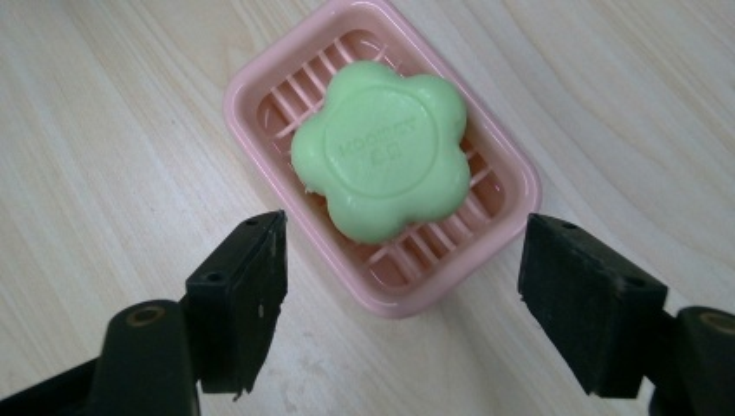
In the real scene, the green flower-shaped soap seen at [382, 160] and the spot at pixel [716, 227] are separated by 0.151 m, point to point.
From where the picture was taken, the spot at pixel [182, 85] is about 0.193 m away.
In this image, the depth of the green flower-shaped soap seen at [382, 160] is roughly 0.125 m.
